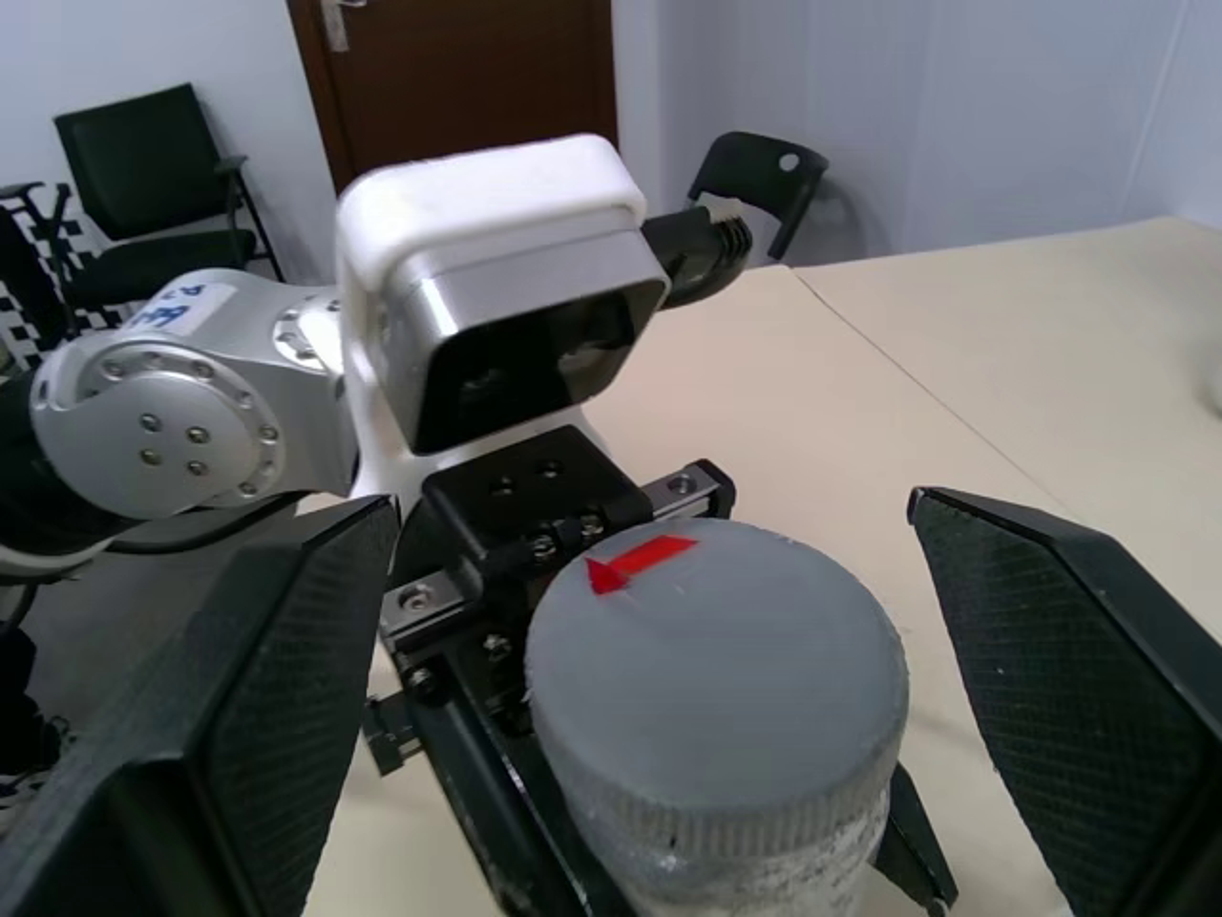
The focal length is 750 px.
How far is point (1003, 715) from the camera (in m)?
0.081
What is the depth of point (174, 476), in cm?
20.7
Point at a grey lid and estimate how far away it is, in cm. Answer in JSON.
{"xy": [718, 702], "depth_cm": 8.1}
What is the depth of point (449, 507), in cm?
13.8
